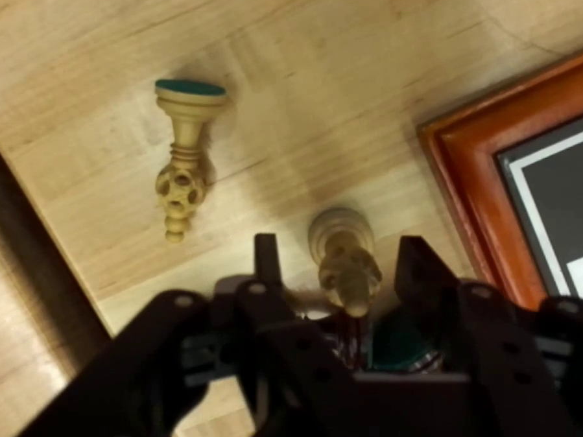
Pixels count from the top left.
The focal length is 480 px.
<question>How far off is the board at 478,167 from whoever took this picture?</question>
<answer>179 mm.</answer>
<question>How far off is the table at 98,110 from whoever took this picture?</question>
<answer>195 mm.</answer>
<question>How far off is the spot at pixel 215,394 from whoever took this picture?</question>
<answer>230 mm.</answer>
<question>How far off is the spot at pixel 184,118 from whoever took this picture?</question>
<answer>177 mm.</answer>
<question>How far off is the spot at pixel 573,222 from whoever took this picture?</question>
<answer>181 mm.</answer>
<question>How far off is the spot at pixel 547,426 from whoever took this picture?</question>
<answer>75 mm.</answer>
